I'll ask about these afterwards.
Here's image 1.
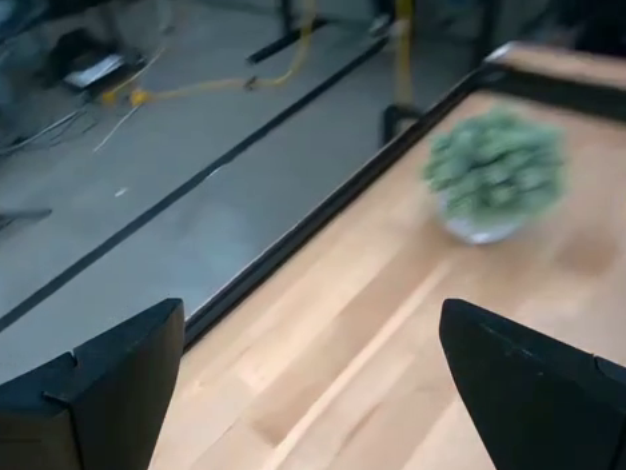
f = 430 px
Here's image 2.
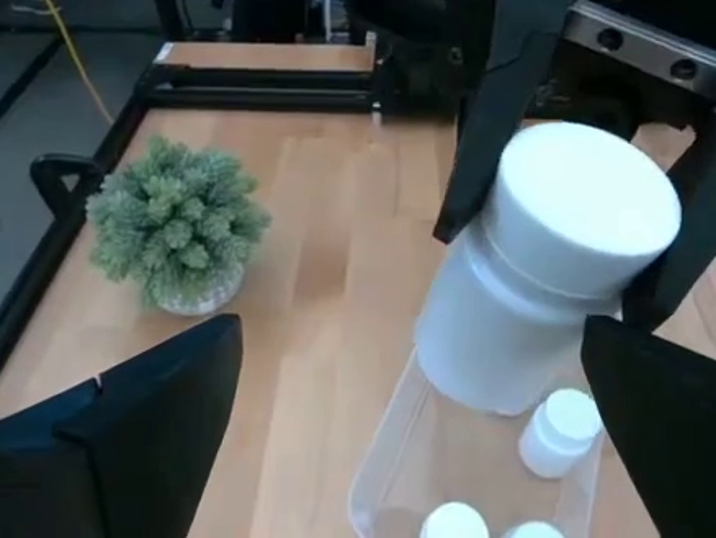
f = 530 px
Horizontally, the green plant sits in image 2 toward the left.
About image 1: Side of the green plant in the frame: right.
